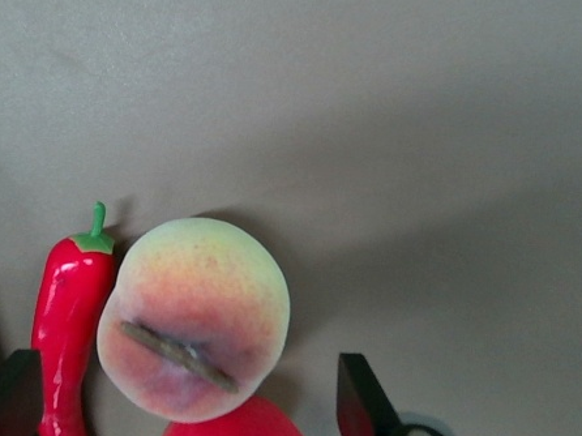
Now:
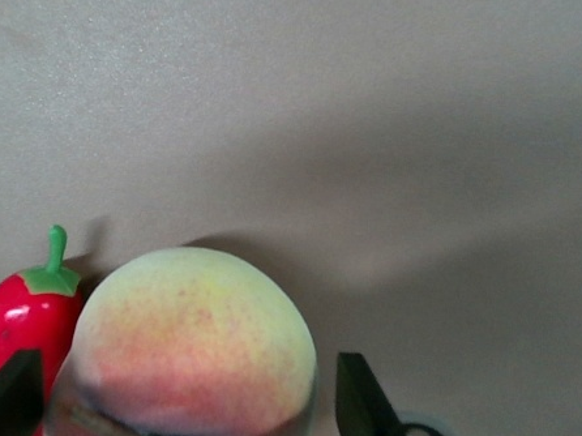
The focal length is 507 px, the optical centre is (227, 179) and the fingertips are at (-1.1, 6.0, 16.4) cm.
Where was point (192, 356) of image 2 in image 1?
[204, 287]
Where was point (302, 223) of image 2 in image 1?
[291, 201]
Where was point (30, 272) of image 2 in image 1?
[78, 236]
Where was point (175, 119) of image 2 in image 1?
[186, 123]
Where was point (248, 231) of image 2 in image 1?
[242, 206]
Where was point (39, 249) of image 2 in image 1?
[80, 221]
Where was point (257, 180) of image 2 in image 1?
[252, 169]
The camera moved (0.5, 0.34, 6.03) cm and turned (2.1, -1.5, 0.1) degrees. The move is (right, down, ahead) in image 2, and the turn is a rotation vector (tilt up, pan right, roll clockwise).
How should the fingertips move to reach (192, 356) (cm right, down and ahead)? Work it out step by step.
In image 1: (204, 287)
Lens distortion: small
With the camera's turn undone = (204, 287) rotated by (-2.1, 1.5, -0.1) degrees = (217, 307)
Shift in y = 307 - 356 = -49 px
Pixels from centre = 307 - 179 = 128 px
Depth = (focal length · move down - pixels from centre · move ahead) / shift = (507 · 0.34 - 128 · 6.03) / (-49) = (172.38 - 771.84) / (-49) = -599.46 / (-49) = 12.2 cm
Right of the camera = (x - centre x) · depth / focal length = (192 - 227) · 12.2 / 507 = -0.8 cm
Down from the camera = (y - centre y) · depth / focal length = (356 - 179) · 12.2 / 507 = 4.3 cm
Offset = (right, down, depth) - fingertips = (-0.8, 4.3, 12.2) - (-1.1, 6.0, 16.4) = (0.3, -1.7, -4.2) cm
Would the fingertips close on that exact spot? no
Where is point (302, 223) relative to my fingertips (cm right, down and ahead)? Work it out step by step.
In image 1: (291, 201)
Lens distortion: small
With the camera's turn undone = (291, 201) rotated by (-2.1, 1.5, -0.1) degrees = (305, 220)
Shift in x = 305 - 302 = 3 px, too small to triangulate
Estimated depth ≈ 18.1 cm
Right of the camera = (x - centre x) · depth / focal length = (302 - 227) · 18.1 / 507 = 2.7 cm
Down from the camera = (y - centre y) · depth / focal length = (223 - 179) · 18.1 / 507 = 1.6 cm
Offset = (right, down, depth) - fingertips = (2.7, 1.6, 18.1) - (-1.1, 6.0, 16.4) = (3.8, -4.4, 1.7) cm
Would the fingertips close on that exact spot? no
